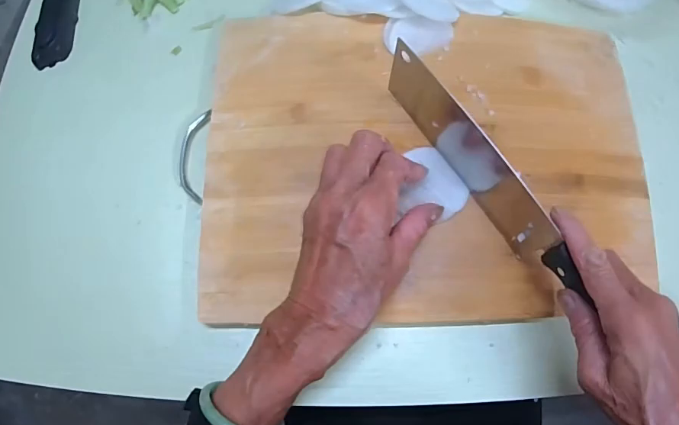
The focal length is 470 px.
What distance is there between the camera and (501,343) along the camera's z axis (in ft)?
1.127

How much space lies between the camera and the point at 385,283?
0.292m

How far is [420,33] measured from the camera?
0.385m

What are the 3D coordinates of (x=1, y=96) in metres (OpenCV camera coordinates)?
(-0.381, -0.143, 0.419)

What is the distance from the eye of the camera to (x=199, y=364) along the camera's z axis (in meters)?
0.347

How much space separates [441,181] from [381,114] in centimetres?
7.7

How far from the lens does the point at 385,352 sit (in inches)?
13.54

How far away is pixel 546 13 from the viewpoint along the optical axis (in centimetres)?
42.3

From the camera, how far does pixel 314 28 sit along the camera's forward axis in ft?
1.319

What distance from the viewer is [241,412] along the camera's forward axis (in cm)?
28.2

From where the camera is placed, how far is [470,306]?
13.15 inches

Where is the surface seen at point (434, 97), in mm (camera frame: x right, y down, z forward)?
(76, -95, 373)

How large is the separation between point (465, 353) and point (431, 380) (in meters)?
0.034

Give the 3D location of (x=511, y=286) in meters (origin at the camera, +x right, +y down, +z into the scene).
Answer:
(0.131, 0.055, 0.338)

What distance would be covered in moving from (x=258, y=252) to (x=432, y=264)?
0.432 feet
